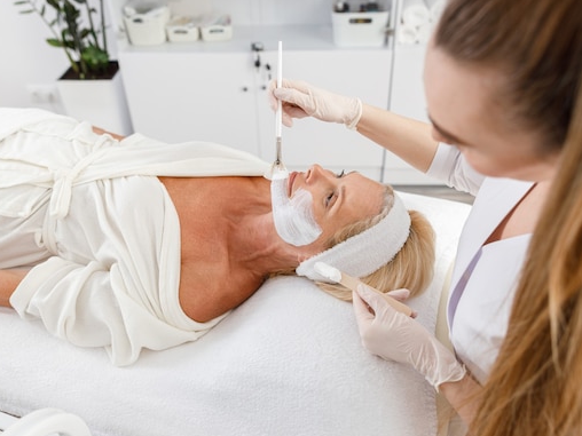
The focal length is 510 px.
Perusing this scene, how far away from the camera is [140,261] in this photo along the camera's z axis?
1258mm

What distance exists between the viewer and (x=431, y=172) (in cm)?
130

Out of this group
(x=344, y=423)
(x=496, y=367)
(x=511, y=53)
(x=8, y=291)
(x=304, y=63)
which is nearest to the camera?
(x=511, y=53)

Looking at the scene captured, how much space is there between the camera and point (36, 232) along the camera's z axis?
138 centimetres

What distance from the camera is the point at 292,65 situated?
223 cm

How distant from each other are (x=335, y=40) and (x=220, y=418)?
173cm

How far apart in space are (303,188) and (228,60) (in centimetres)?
113

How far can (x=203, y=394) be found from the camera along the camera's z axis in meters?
1.11

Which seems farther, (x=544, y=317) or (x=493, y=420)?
(x=493, y=420)

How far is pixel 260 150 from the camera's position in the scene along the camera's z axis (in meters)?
2.50

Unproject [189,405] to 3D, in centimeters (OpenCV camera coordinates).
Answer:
(-22, 41, 110)

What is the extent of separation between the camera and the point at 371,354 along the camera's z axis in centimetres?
113

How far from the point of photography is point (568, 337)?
621mm

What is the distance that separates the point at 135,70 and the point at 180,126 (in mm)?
318

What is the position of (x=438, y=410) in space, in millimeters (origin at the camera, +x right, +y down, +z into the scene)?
(324, 424, 1126)

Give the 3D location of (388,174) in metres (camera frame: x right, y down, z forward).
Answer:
(0.48, -0.21, 2.52)

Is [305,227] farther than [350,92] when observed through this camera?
No

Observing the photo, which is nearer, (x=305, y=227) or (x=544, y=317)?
(x=544, y=317)

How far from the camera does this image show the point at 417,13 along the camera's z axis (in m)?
2.15

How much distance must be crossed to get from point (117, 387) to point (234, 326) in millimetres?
308

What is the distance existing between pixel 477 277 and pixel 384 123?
563mm

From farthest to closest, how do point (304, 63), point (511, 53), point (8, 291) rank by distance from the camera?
1. point (304, 63)
2. point (8, 291)
3. point (511, 53)

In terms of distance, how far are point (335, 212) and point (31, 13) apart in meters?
2.09
